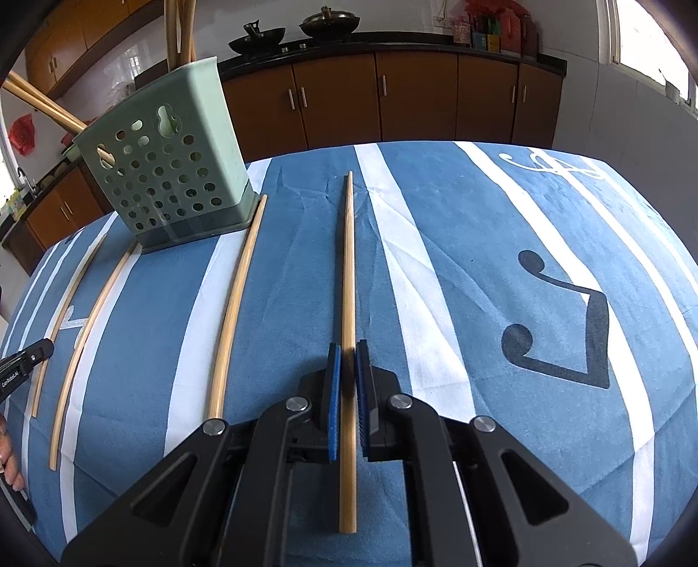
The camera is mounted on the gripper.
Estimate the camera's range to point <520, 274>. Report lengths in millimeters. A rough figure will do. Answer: I'd estimate 147 mm.
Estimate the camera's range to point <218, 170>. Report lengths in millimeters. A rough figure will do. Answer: I'd estimate 164 mm.
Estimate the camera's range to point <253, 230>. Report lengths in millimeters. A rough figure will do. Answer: I'd estimate 196 mm.
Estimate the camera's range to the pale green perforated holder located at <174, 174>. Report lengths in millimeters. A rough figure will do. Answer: I'd estimate 157 mm.
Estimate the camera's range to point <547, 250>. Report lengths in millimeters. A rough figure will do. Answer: I'd estimate 158 mm.
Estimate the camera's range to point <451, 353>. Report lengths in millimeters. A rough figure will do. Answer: I'd estimate 121 mm.
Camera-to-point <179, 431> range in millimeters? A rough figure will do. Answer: Roughly 104 mm.
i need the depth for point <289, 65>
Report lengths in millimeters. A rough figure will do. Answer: Maybe 868 mm.
